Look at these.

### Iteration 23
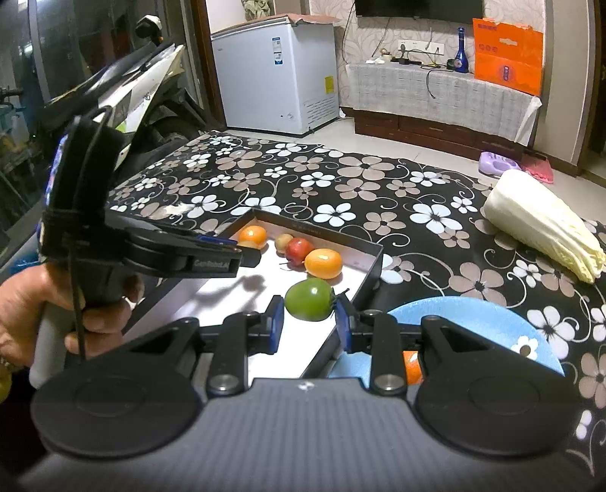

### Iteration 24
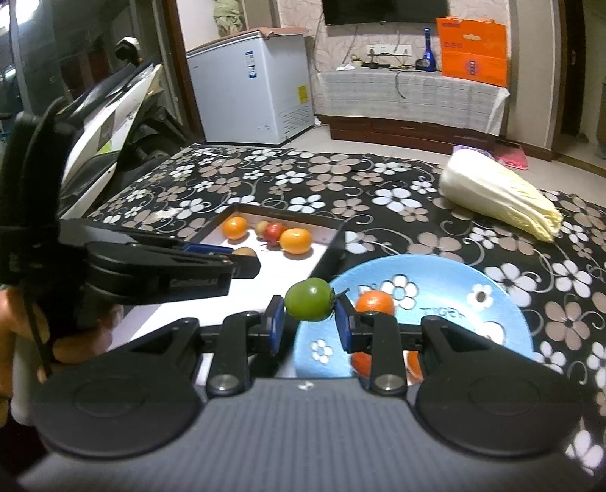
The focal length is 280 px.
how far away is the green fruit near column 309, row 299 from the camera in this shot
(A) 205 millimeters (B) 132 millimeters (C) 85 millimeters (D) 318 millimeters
B
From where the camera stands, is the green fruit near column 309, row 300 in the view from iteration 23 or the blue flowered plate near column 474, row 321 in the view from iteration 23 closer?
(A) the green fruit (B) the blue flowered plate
A
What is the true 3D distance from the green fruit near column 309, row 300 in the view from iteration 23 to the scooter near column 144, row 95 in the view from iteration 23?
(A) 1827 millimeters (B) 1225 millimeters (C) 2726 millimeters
B
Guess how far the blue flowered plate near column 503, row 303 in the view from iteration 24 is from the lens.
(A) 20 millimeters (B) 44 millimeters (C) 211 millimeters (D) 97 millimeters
C
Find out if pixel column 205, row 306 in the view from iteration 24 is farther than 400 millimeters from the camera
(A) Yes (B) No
B
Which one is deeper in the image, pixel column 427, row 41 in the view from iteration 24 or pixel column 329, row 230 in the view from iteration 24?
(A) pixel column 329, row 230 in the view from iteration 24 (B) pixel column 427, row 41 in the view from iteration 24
B
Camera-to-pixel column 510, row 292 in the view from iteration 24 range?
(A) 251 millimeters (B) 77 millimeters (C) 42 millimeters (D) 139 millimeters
A
